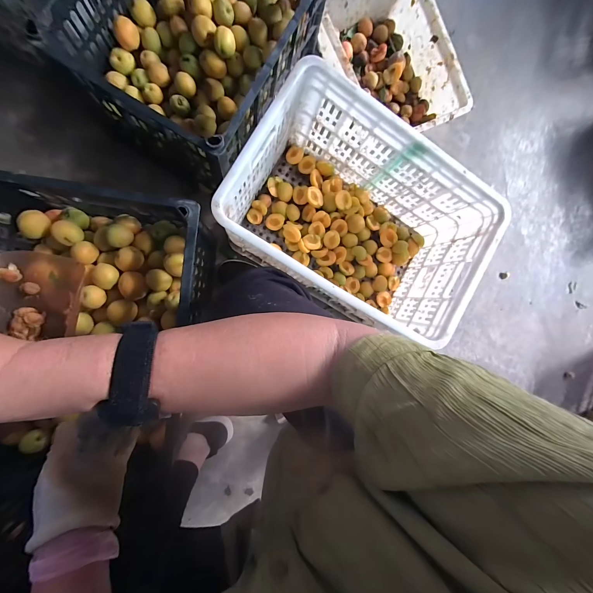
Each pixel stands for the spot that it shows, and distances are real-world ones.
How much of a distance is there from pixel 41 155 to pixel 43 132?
54 mm

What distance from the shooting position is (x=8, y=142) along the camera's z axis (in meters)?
0.635

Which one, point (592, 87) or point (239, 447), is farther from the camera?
point (592, 87)

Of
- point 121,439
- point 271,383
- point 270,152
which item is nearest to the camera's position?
point 271,383

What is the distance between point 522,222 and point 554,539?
107.4 centimetres

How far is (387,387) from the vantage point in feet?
0.530

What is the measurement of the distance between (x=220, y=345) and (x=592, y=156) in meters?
1.435

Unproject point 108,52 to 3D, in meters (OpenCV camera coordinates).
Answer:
(-0.378, -0.492, 0.526)

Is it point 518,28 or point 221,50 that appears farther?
point 518,28

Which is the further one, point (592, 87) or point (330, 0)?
point (592, 87)

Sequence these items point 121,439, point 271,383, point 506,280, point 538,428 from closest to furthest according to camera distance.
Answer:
point 538,428 → point 271,383 → point 121,439 → point 506,280

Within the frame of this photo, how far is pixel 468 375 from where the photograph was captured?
0.497 ft

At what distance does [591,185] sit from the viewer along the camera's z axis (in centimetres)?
93.7

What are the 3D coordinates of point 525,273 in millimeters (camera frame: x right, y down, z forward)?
(776, -78, 886)

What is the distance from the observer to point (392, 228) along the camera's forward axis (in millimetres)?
743

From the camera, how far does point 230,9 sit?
20.35 inches

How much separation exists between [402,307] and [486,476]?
642mm

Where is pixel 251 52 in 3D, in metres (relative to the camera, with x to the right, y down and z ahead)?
(-0.092, -0.495, 0.530)

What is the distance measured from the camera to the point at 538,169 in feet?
2.920

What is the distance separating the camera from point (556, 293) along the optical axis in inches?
36.00

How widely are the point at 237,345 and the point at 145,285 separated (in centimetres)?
40.9

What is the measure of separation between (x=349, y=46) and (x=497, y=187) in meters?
0.623

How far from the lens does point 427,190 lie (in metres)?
0.613
